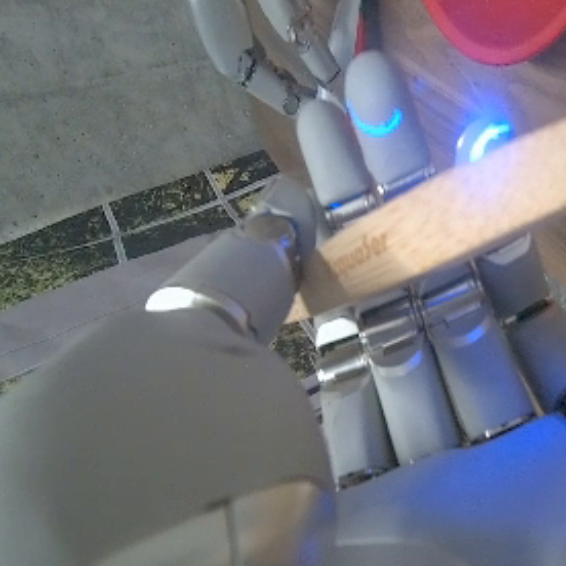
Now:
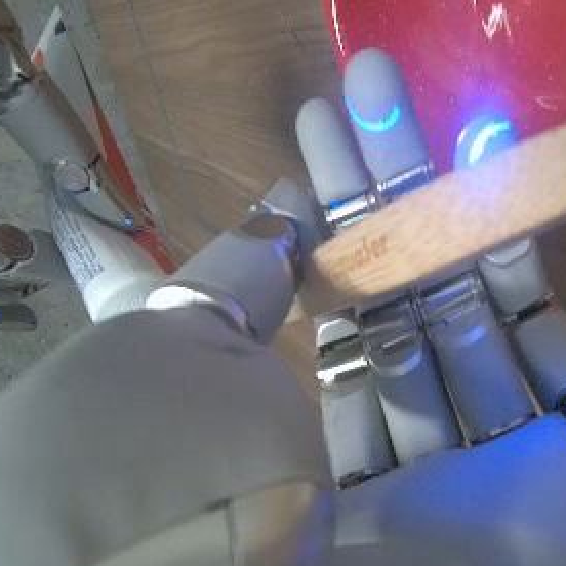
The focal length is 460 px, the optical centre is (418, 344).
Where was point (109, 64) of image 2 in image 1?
out of view
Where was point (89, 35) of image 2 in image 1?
out of view
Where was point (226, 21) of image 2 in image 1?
out of view
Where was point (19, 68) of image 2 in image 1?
out of view
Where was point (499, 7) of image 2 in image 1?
out of view
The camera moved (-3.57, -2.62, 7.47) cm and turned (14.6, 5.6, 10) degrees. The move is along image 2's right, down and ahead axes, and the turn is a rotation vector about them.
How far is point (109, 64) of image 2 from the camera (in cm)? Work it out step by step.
Same point in image 1: out of view, so can't triangulate
Depth ≈ 71.5 cm
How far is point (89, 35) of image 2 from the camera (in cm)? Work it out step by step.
Same point in image 1: out of view, so can't triangulate
Depth ≈ 69.6 cm
